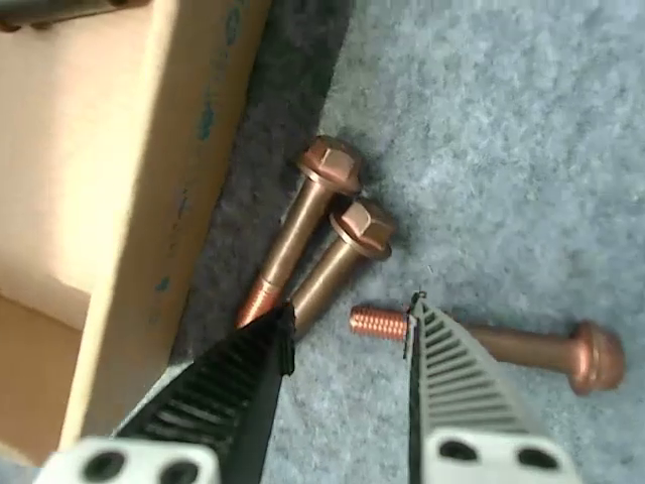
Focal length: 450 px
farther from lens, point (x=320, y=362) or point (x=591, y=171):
point (x=320, y=362)
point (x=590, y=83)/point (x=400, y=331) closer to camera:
point (x=590, y=83)
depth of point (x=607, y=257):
127 mm
